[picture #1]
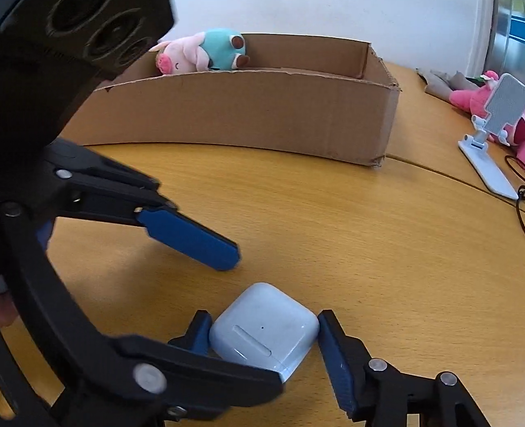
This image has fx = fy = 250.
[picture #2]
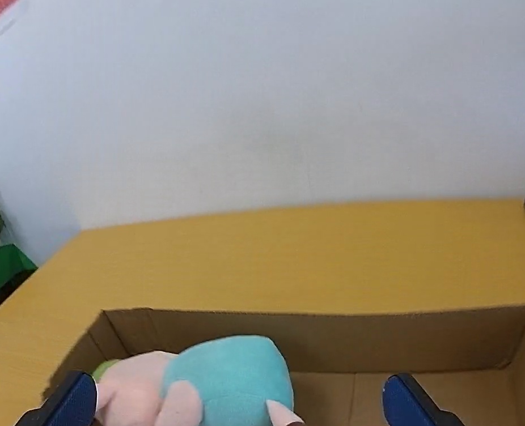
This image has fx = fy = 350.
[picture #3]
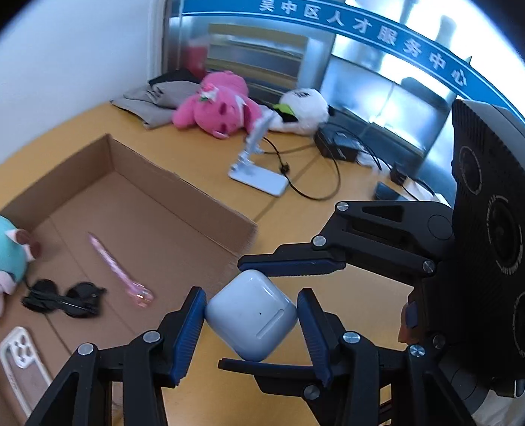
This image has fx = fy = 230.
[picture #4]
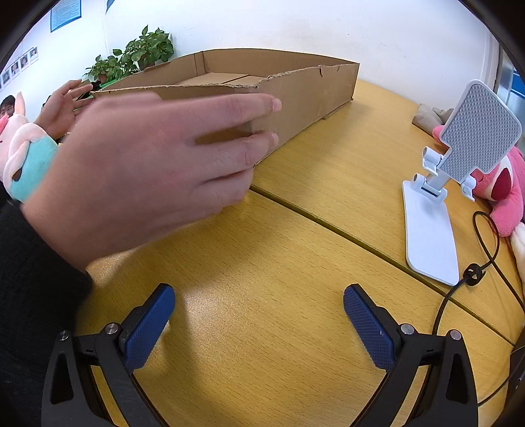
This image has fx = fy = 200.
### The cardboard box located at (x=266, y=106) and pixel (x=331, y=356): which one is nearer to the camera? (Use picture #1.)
pixel (x=331, y=356)

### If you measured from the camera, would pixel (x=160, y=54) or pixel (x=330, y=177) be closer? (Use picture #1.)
pixel (x=330, y=177)

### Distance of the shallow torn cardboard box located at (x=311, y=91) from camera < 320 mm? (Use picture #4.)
yes

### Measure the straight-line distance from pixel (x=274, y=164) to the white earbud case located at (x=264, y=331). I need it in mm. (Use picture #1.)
149 mm

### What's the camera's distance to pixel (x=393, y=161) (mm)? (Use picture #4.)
192 mm

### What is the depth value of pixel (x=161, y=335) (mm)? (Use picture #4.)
93 mm

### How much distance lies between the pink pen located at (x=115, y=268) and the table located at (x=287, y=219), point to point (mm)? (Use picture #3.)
281 mm

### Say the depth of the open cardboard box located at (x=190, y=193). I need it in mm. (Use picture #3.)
295 mm

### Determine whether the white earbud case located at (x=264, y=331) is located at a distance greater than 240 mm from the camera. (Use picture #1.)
no

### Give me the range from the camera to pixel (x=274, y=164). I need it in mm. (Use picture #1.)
215 mm

